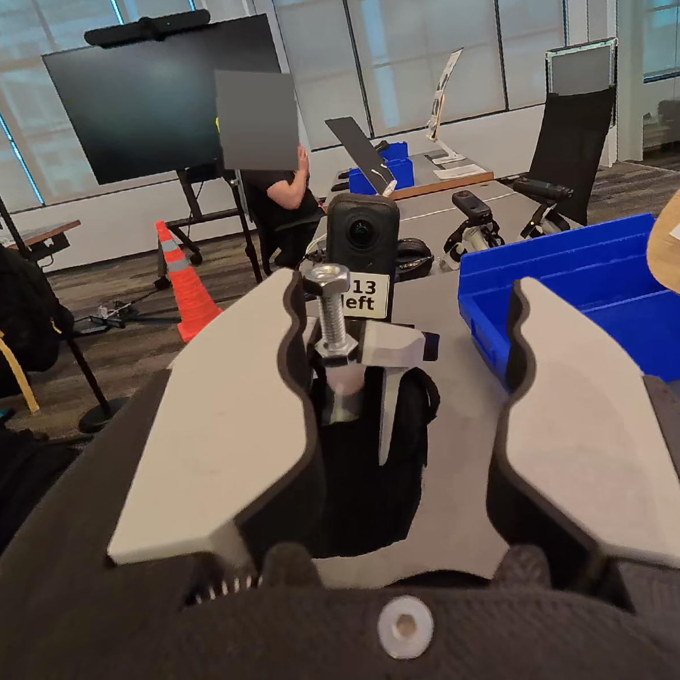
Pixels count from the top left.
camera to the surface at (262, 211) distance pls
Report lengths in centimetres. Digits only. 238.7
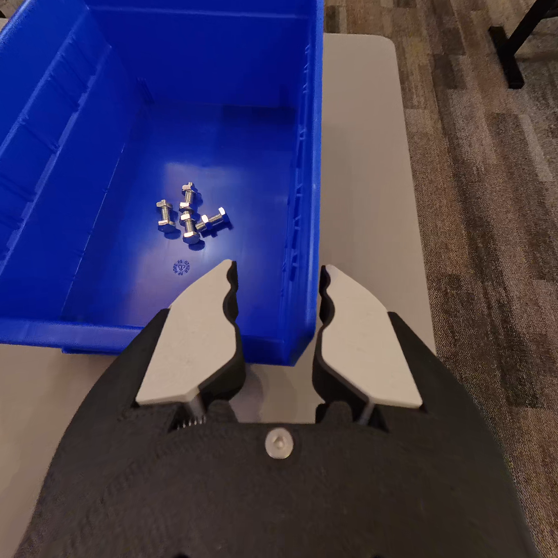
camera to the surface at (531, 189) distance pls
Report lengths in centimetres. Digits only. 114.6
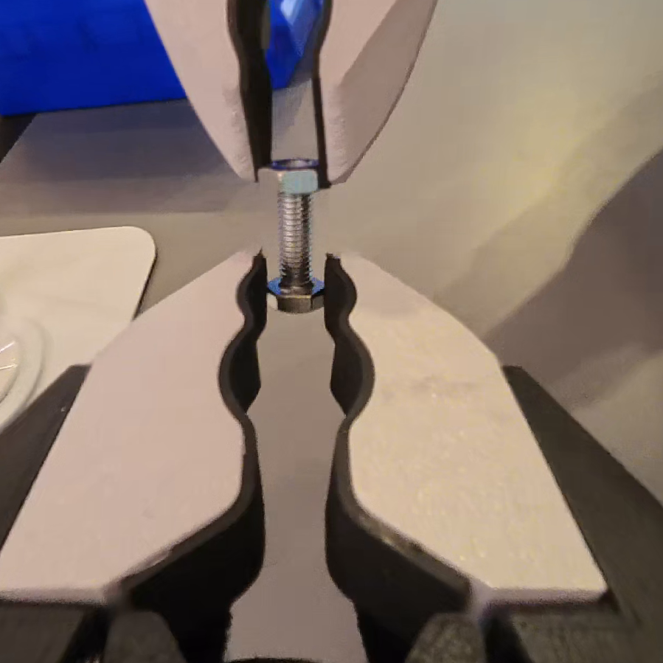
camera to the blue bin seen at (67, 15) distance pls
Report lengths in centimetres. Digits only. 39.1
